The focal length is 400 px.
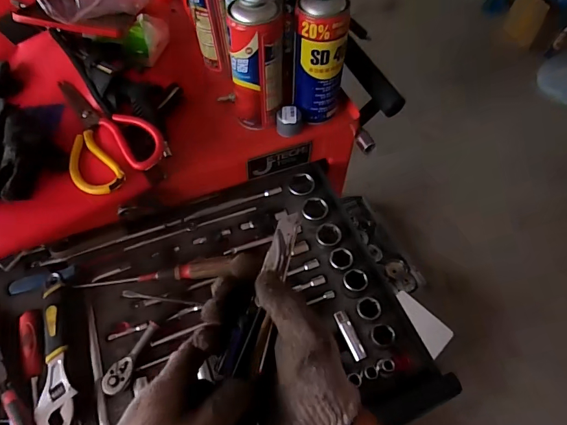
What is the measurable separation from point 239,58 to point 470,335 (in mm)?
1392

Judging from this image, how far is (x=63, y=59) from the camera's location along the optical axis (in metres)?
0.567

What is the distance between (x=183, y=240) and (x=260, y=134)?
0.187 m

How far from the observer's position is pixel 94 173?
47.5 cm

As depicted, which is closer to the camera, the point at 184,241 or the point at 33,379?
the point at 33,379

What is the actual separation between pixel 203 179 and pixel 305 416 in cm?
32.7

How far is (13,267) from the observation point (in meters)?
0.539

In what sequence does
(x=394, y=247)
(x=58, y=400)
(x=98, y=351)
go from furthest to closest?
(x=394, y=247) > (x=98, y=351) > (x=58, y=400)

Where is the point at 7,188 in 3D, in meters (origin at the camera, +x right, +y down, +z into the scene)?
(-0.312, -0.028, 0.437)

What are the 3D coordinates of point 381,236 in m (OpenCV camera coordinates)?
(0.402, 0.100, 1.646)

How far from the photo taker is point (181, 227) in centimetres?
57.3

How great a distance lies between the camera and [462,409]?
148.1 cm

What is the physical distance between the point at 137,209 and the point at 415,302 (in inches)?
41.11

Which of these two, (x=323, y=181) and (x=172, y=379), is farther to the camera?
(x=323, y=181)

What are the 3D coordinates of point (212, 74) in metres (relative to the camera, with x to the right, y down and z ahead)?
(-0.109, -0.213, 0.608)

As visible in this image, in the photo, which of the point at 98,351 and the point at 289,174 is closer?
the point at 98,351

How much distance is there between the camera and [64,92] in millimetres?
537

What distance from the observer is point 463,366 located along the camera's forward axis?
1463 millimetres

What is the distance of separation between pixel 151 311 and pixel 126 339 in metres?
0.043

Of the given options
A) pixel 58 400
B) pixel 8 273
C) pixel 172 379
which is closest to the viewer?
pixel 172 379

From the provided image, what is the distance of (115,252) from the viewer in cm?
55.8

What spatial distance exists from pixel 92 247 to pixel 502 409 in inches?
57.44

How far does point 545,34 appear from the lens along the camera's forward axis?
2259 mm
